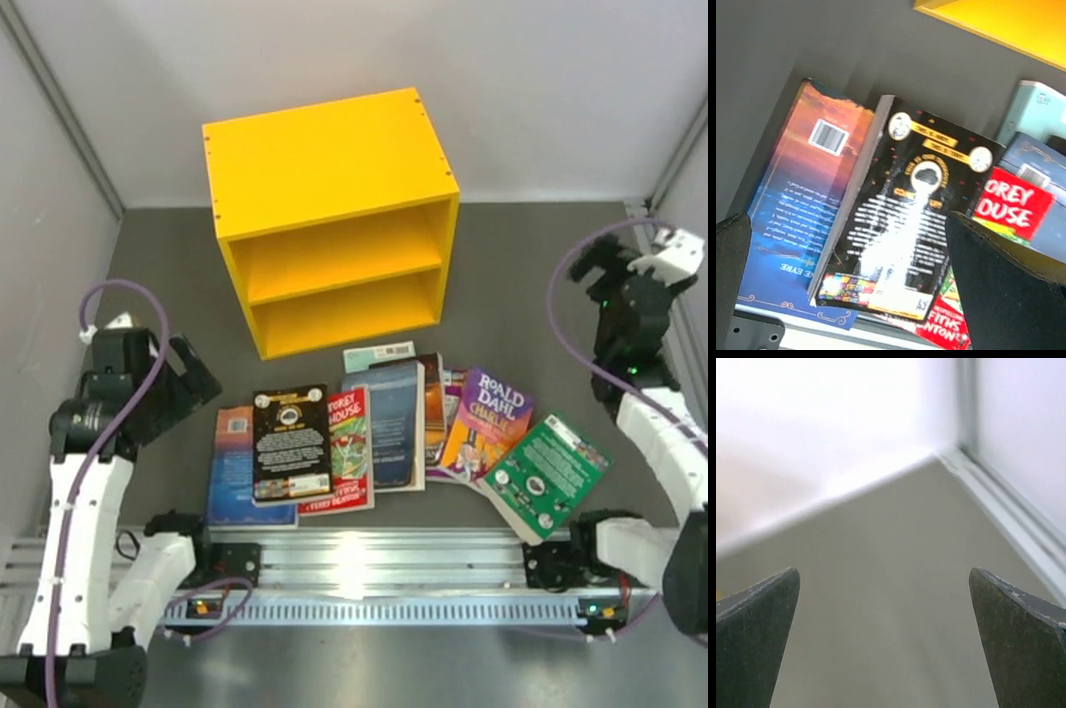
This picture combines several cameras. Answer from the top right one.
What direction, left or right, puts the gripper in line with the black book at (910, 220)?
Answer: Right
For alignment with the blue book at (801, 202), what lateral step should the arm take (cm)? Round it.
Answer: Left by 4 centimetres
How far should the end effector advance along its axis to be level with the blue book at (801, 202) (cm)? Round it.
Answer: 9 centimetres
